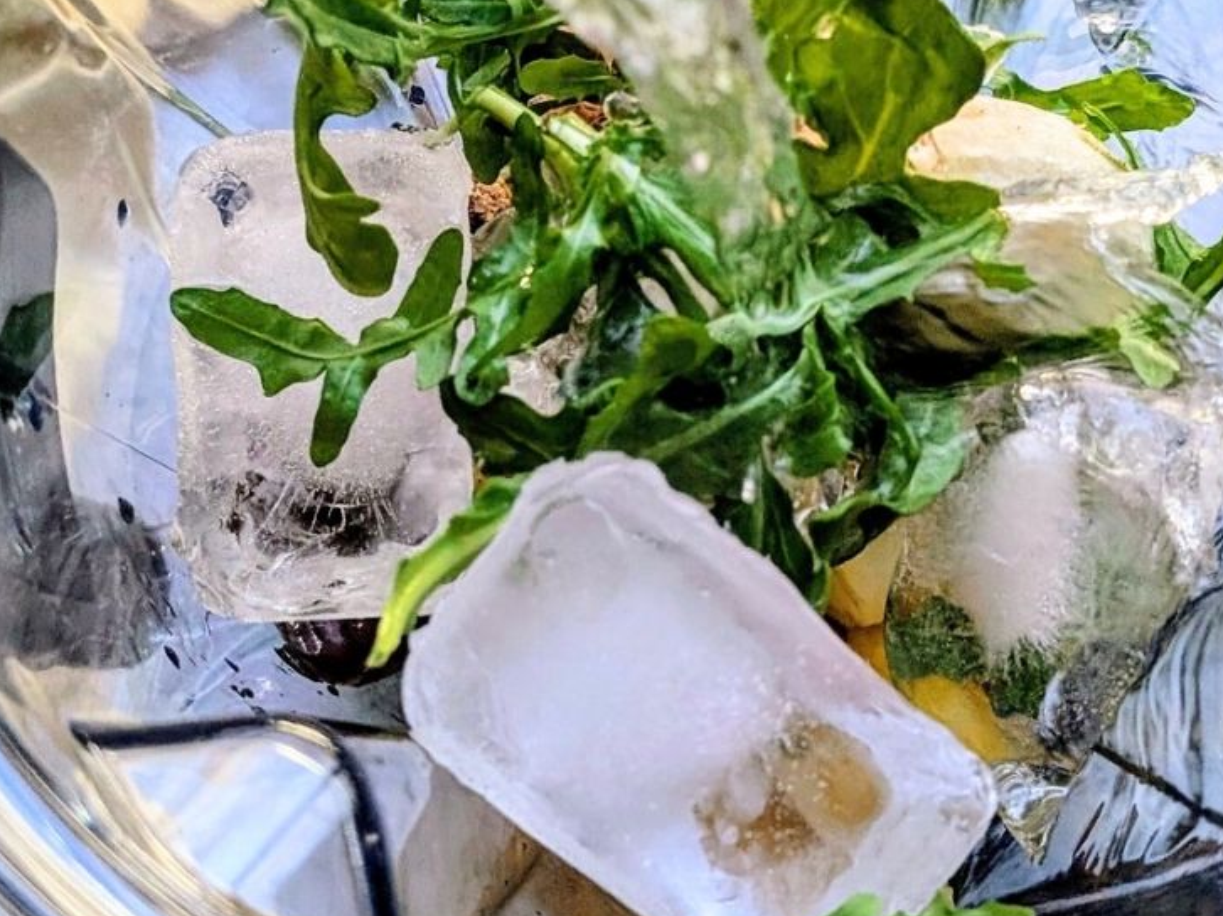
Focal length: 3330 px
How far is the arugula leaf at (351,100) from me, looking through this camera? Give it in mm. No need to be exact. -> 271 millimeters
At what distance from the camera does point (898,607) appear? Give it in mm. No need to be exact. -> 273 millimeters
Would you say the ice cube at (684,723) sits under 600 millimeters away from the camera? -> yes
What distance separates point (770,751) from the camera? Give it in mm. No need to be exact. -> 254 millimeters
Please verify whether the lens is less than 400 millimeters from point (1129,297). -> yes
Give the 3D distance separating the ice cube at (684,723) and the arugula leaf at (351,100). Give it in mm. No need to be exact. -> 58 millimeters
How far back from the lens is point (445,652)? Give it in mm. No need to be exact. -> 248 millimeters
